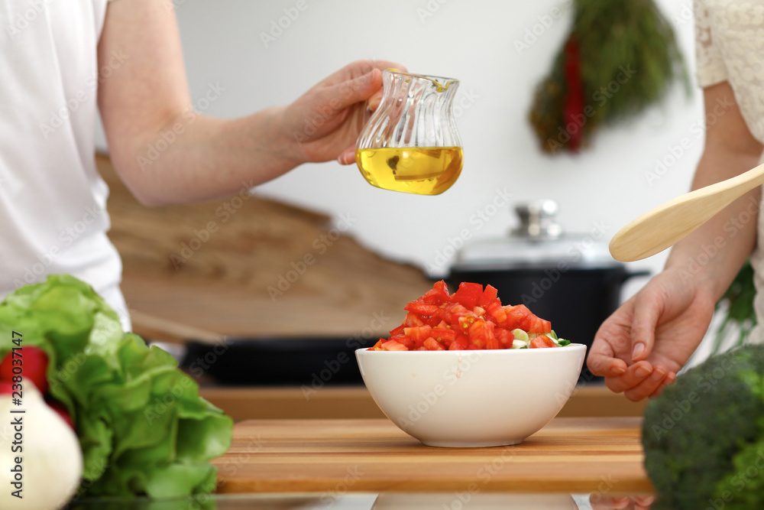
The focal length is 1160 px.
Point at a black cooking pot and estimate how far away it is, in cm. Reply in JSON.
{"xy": [548, 274], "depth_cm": 145.5}
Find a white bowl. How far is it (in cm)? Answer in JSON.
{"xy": [472, 392], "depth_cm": 80.8}
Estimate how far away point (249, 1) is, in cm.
200.9
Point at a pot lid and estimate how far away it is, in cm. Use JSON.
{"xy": [537, 244], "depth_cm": 150.2}
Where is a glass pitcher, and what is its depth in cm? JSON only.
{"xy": [412, 136], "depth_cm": 88.0}
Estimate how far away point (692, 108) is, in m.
1.938
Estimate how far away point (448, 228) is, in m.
1.972
